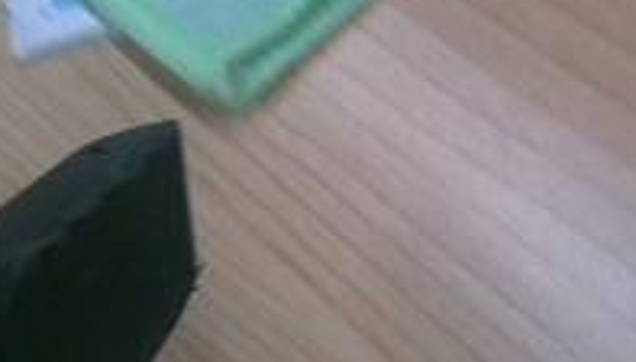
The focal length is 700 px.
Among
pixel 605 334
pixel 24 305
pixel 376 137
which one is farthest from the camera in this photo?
pixel 376 137

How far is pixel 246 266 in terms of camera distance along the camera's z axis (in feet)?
0.448

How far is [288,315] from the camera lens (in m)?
0.132

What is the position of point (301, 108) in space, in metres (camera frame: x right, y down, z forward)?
(-0.003, -0.015, 0.146)

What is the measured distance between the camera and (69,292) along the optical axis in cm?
7.1

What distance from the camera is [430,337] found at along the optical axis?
124mm

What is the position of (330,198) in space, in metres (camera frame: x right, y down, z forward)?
(0.003, 0.003, 0.138)

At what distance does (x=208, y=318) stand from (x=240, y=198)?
0.075 feet

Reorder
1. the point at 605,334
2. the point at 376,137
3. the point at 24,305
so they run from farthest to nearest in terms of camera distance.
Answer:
the point at 376,137 → the point at 605,334 → the point at 24,305

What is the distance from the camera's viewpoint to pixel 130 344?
0.265 ft

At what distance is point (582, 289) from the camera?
0.121m

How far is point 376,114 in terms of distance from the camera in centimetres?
14.2

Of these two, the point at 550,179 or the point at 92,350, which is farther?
the point at 550,179

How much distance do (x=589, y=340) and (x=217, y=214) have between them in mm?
73

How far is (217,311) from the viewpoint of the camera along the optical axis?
135mm

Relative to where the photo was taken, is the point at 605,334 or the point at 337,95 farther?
the point at 337,95

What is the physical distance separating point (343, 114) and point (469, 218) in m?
0.034

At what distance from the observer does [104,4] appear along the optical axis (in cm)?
15.9

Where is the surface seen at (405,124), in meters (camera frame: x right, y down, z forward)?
(0.018, -0.011, 0.140)

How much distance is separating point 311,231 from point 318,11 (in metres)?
0.048

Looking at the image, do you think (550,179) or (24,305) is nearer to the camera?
(24,305)

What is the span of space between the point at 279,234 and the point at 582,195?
58 mm

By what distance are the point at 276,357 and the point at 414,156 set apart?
0.144 ft
